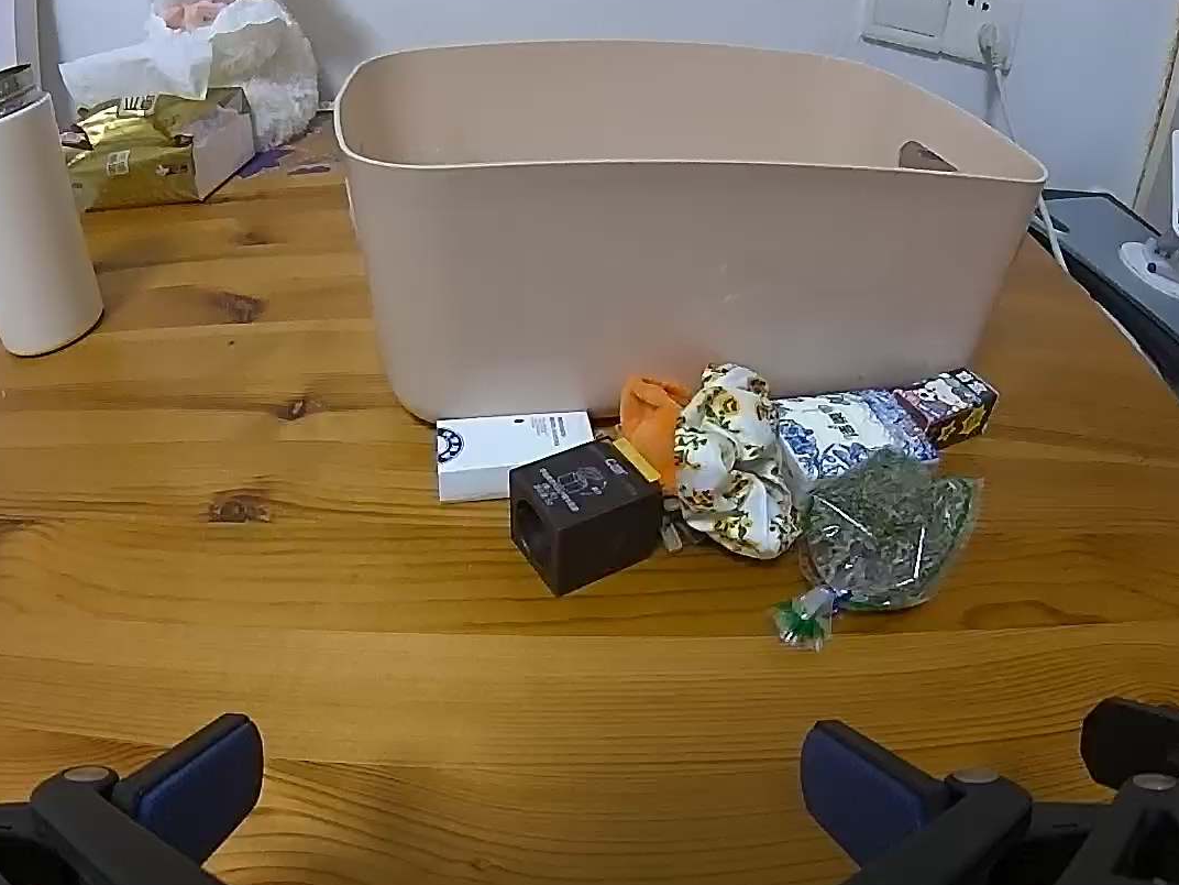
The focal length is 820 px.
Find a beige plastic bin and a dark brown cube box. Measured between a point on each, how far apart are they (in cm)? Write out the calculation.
Beige plastic bin: at (573, 219), depth ≈ 24.9 cm
Dark brown cube box: at (585, 512), depth ≈ 24.9 cm
Difference across the image ≈ 9.3 cm
Depth difference = 24.9 - 24.9 = 0.0 cm
Total distance = √(difference across the image² + depth difference²) = √(9.3² + 0.0²) = 9.3 cm
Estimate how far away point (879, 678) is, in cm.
24.1
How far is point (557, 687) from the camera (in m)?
0.242
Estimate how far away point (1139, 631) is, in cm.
25.0
